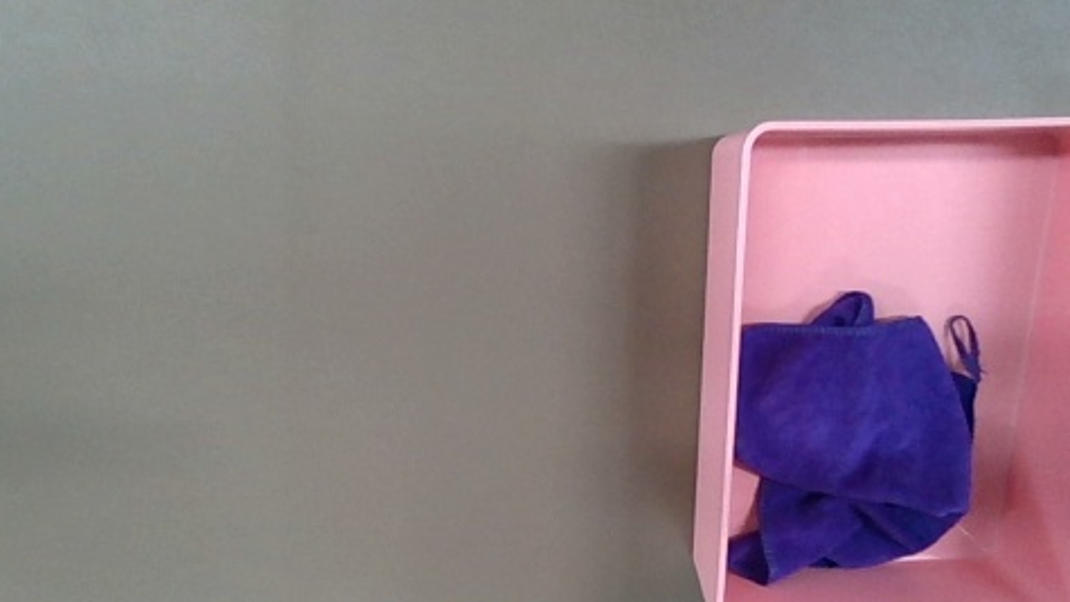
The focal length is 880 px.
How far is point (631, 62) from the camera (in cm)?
53.2
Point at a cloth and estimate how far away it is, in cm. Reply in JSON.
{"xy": [850, 438], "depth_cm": 58.5}
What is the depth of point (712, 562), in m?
0.56
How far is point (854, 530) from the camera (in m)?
0.61
